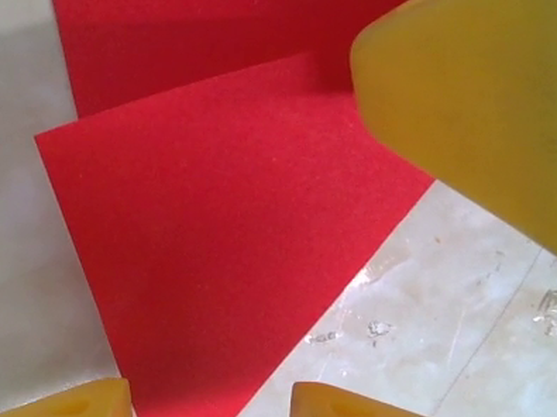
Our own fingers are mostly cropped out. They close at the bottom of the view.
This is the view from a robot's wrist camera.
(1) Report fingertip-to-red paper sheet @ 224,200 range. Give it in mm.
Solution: Roughly 46 mm.
